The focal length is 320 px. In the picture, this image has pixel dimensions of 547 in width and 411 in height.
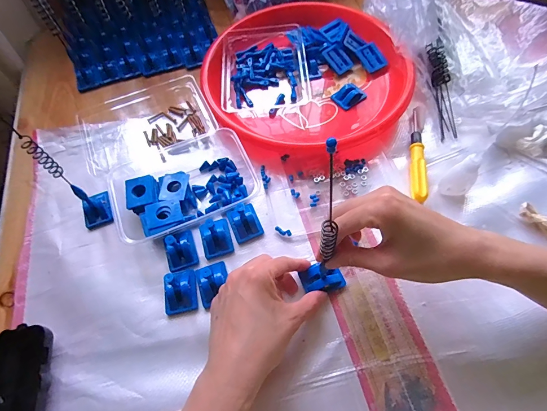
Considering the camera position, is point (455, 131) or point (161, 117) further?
point (161, 117)

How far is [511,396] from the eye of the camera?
0.296m

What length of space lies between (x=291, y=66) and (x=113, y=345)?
440 mm

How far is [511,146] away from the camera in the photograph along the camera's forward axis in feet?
1.355

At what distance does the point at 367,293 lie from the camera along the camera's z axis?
34.2 centimetres

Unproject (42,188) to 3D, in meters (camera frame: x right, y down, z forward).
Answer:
(-0.313, -0.023, 0.435)

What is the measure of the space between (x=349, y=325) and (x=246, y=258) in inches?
5.21

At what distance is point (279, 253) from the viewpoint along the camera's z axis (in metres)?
0.371

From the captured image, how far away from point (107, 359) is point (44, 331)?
0.226ft

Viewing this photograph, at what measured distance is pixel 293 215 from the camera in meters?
0.392

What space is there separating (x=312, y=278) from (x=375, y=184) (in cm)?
14.7

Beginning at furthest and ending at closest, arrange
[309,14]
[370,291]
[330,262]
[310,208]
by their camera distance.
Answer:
[309,14]
[310,208]
[370,291]
[330,262]

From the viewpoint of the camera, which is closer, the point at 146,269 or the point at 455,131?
the point at 146,269

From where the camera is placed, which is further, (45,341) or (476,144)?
(476,144)

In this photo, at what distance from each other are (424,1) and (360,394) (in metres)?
0.465

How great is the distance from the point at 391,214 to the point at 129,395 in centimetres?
29.3

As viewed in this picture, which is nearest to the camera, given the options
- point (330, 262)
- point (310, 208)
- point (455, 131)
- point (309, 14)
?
point (330, 262)

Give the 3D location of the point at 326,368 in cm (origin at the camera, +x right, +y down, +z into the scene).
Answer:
(5.2, 15.8, 31.1)

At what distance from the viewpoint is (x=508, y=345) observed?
315mm

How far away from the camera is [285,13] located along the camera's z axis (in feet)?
1.724

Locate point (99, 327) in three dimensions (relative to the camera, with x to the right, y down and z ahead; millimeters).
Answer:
(-184, 128, 338)

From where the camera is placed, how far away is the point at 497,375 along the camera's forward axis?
30.5 cm

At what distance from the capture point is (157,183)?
0.405 metres
